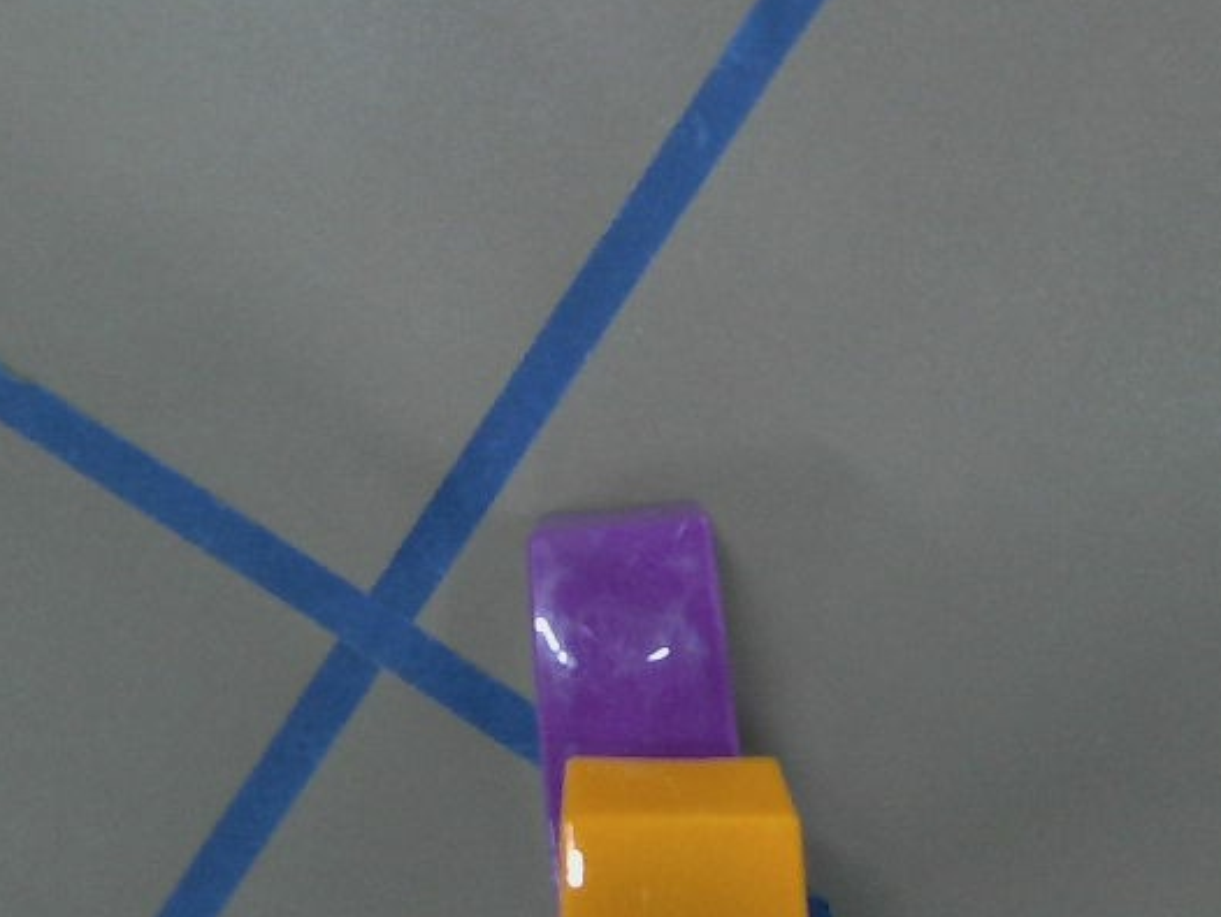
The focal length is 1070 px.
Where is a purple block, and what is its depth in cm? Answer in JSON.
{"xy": [625, 588], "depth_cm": 17.5}
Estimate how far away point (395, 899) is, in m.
0.202
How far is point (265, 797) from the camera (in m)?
0.202
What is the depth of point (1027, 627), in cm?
19.5
